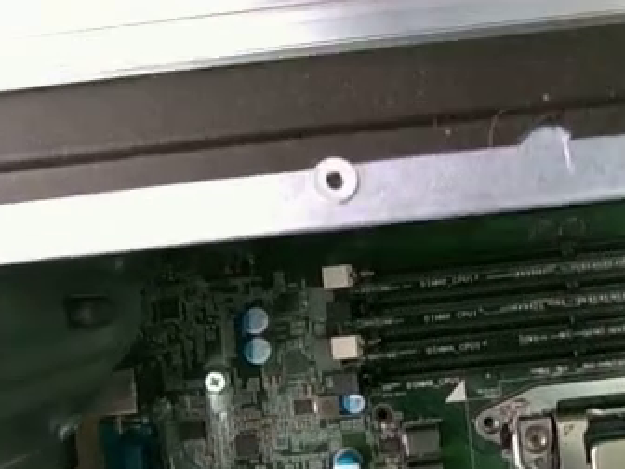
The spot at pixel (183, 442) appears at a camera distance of 229 mm.
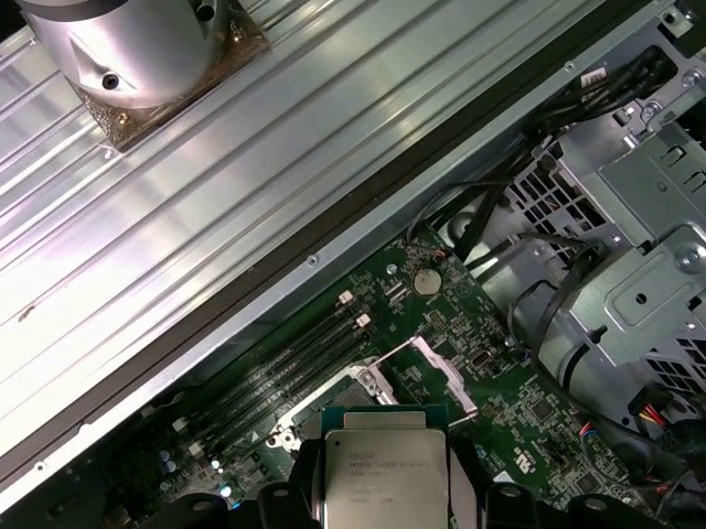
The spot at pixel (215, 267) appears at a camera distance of 367 mm.
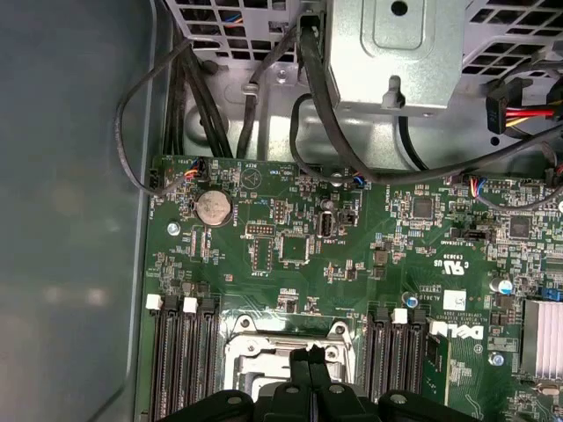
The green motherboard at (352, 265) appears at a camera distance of 205 mm.
